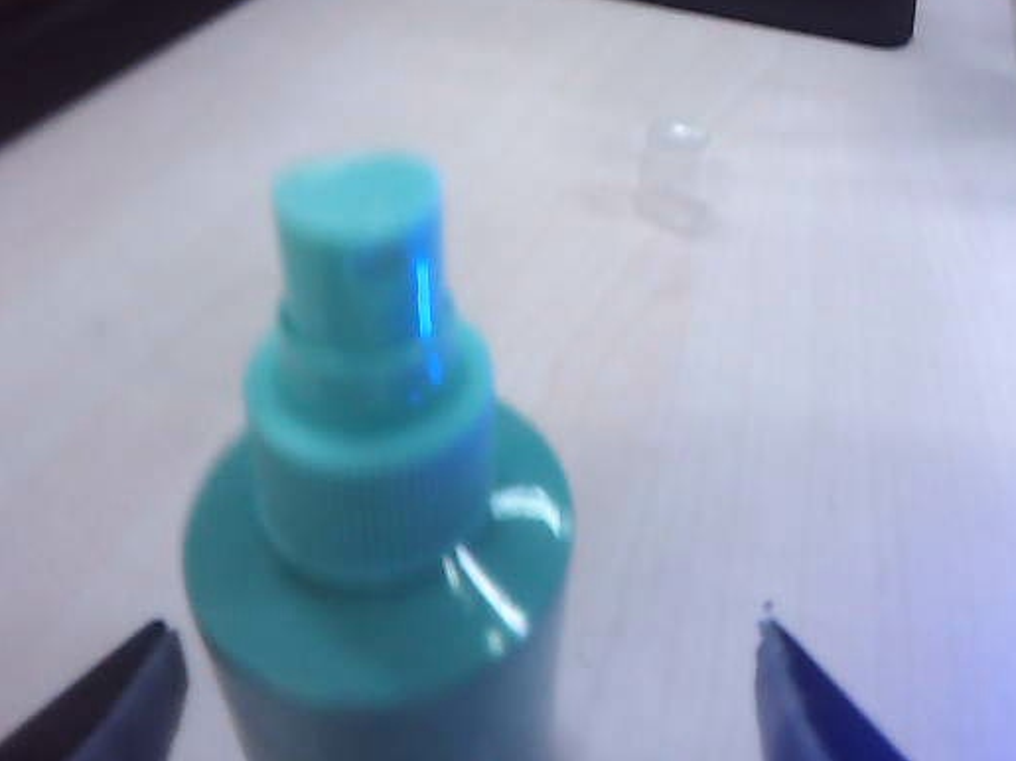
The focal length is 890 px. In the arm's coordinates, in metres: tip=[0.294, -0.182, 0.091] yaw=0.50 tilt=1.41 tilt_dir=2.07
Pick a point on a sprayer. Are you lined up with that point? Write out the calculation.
Sprayer: pixel (375, 547)
Going straight down, the gripper lands at: (461, 650)
Gap right in the image ~ -0.008 m
Gap up in the image ~ 0.002 m
Image right, in the arm's axes = (cos(yaw), sin(yaw)) = (cos(0.50), sin(0.50)) = (0.878, 0.479)
Image up, in the arm's axes = (-sin(yaw), cos(yaw)) = (-0.479, 0.878)
Move = gap right * image right + gap up * image up = -0.008 * (0.878, 0.479) + 0.002 * (-0.479, 0.878) = (-0.008, -0.002) m
Target = tip + move = (0.294, -0.182) + (-0.008, -0.002) = (0.286, -0.184) m
Distance to move = sqrt((-0.008)**2 + (-0.002)**2) = 0.008 m
Lined up (within 0.02 m)? 0.008 < 0.02, so yes
